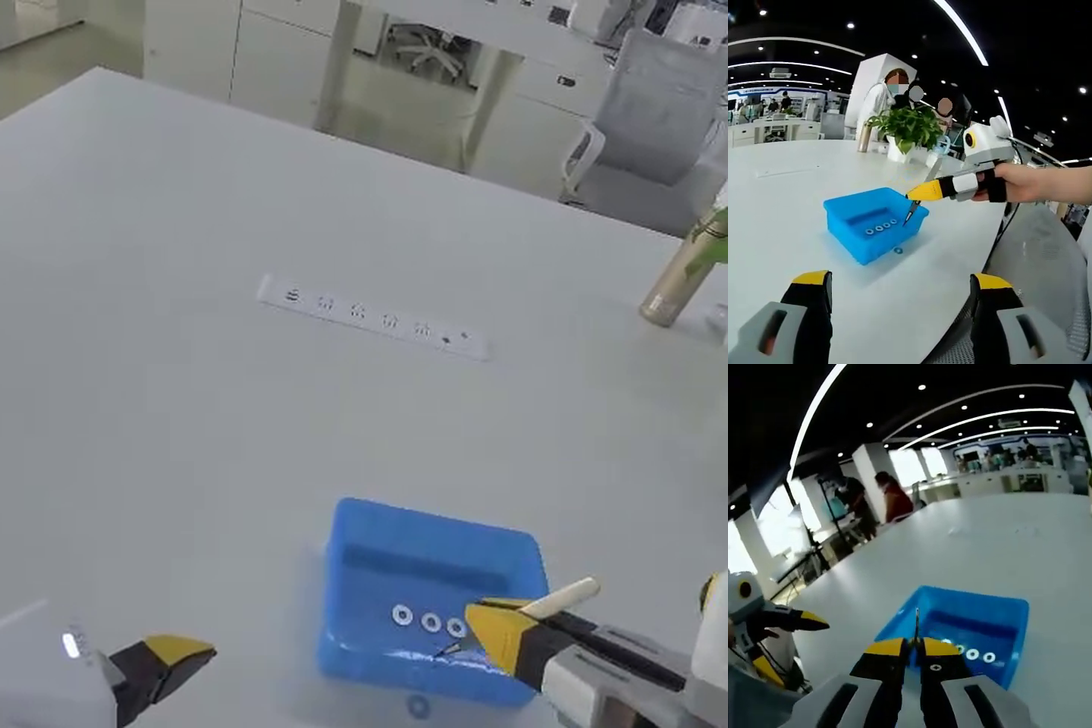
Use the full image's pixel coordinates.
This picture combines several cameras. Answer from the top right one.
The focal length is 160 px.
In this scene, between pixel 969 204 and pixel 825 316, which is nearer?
pixel 825 316

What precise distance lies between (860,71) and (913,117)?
345.2cm

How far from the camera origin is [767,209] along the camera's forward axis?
0.235m

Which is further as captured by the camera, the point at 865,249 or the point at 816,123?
the point at 816,123

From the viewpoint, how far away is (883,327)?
12.5 cm

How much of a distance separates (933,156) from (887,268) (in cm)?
75.7

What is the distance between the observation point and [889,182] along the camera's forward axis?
55.3 centimetres

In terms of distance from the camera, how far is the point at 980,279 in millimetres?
89

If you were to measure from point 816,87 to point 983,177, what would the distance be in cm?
623.9

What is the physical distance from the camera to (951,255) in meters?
0.281

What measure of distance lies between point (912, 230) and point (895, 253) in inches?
2.32

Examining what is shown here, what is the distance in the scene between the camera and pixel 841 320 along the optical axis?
0.386 feet

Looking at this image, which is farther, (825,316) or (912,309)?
(912,309)

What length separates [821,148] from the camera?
77.7 cm

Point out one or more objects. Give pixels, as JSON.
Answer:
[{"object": "white bench", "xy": [765, 220]}]

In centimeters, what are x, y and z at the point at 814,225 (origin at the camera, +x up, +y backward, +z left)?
(-7.7, -25.4, 18.1)

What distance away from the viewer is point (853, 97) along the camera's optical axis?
318.5 cm

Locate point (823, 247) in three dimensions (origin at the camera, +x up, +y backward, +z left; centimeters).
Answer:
(-10.3, -21.4, 14.0)
